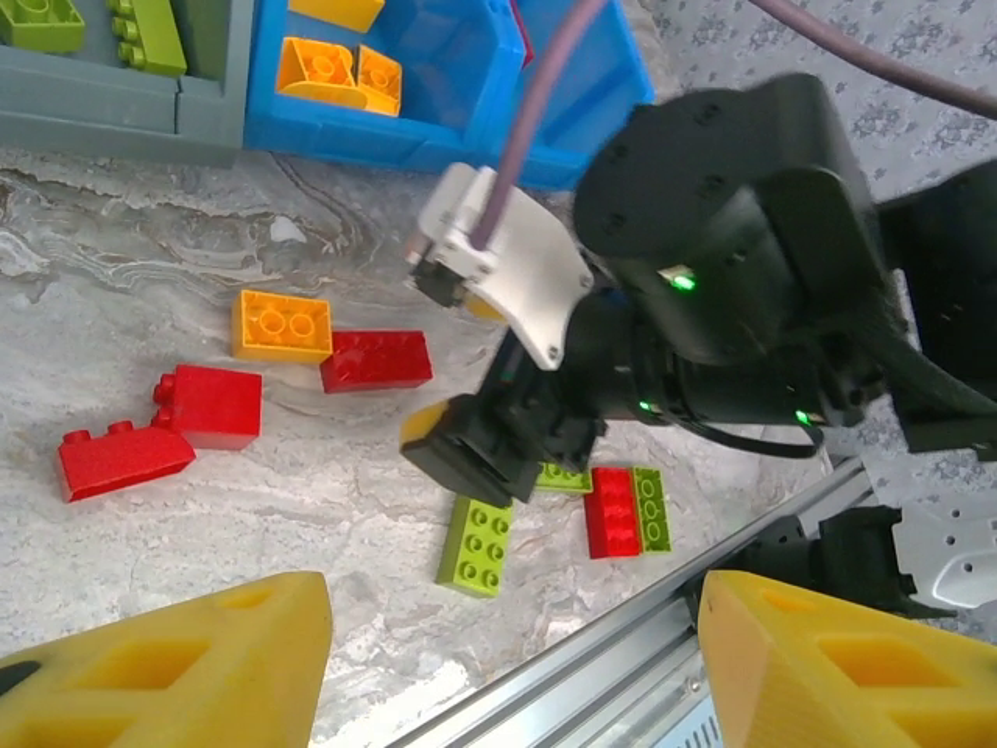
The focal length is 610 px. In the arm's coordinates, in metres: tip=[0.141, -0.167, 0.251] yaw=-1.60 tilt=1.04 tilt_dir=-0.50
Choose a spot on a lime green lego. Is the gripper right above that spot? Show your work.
Lime green lego: pixel (472, 561)
Going straight down, the gripper lands at: (183, 635)
Error right in the picture: about 0.142 m
Error up in the picture: about 0.042 m
Picture right, in the arm's axes = (cos(yaw), sin(yaw)) = (cos(-1.60), sin(-1.60)) = (-0.029, -1.000)
Picture up, in the arm's axes = (-sin(yaw), cos(yaw)) = (1.000, -0.029)
Move = error right * picture right + error up * picture up = 0.142 * (-0.029, -1.000) + 0.042 * (1.000, -0.029) = (0.038, -0.143) m
New position = tip + move = (0.141, -0.167) + (0.038, -0.143) = (0.179, -0.310) m
Distance to move = sqrt(0.038^2 + (-0.143)^2) = 0.148 m
Lined up (within 0.02 m)? 0.148 >= 0.02, so no
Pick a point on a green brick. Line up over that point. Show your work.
Green brick: pixel (648, 490)
Going straight down, the gripper lands at: (183, 635)
Error right in the picture: about 0.301 m
Error up in the picture: about 0.108 m
Picture right, in the arm's axes = (cos(yaw), sin(yaw)) = (cos(-1.60), sin(-1.60)) = (-0.029, -1.000)
Picture up, in the arm's axes = (-sin(yaw), cos(yaw)) = (1.000, -0.029)
Move = error right * picture right + error up * picture up = 0.301 * (-0.029, -1.000) + 0.108 * (1.000, -0.029) = (0.099, -0.304) m
New position = tip + move = (0.141, -0.167) + (0.099, -0.304) = (0.240, -0.471) m
Distance to move = sqrt(0.099^2 + (-0.304)^2) = 0.320 m
Already lined up (within 0.02 m)? 0.320 >= 0.02, so no
